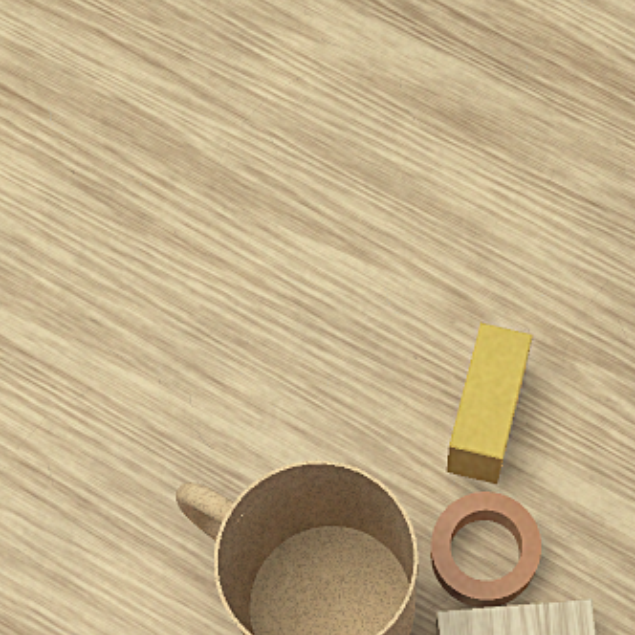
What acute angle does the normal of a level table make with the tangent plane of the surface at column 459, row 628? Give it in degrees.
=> 90
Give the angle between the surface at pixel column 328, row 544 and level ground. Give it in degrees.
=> 0
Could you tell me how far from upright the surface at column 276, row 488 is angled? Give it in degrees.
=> 0
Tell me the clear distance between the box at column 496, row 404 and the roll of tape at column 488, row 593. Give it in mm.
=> 9
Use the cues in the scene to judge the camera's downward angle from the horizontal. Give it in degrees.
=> 67
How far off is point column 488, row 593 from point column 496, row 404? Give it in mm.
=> 83
